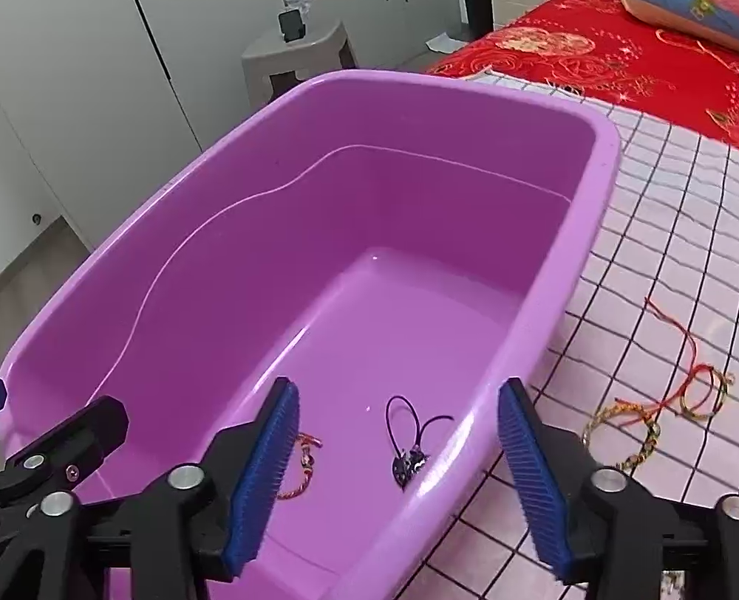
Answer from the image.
Between point (625, 327) and point (440, 80), the one that lies farther from the camera is point (625, 327).
The range from the camera to point (281, 240) is 373 millimeters.
Along the camera's viewing axis, point (391, 108) is 331 millimeters out.
The camera sees point (253, 453) at a depth of 94 millimeters.
Taking depth into account, point (391, 108) and point (253, 453) are 302 millimeters apart.
The real-world distance between point (625, 327) and point (440, 80) is approximately 253 millimeters.
The camera depth at point (610, 274) is 381 millimeters.
